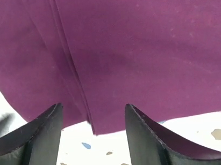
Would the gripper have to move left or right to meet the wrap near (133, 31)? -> right
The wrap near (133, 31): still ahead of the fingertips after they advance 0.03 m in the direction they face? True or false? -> True
